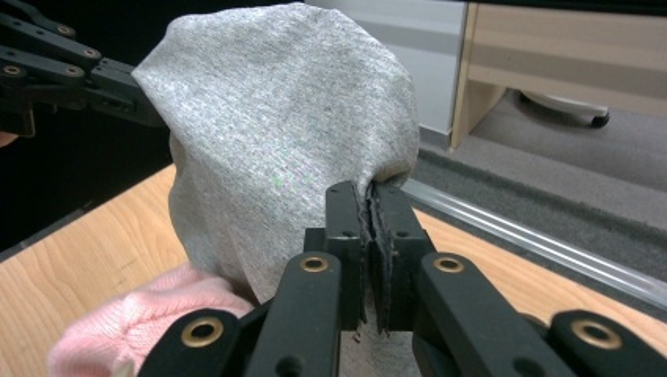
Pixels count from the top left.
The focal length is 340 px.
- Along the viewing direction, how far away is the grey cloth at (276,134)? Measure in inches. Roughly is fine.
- 6 inches
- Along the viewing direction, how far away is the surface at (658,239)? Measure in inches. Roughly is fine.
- 41 inches
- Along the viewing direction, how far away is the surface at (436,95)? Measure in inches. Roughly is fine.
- 54 inches
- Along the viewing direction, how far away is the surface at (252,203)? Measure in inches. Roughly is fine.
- 6 inches
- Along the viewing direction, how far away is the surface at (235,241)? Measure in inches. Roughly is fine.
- 6 inches
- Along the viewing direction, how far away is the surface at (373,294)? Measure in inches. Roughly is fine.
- 4 inches
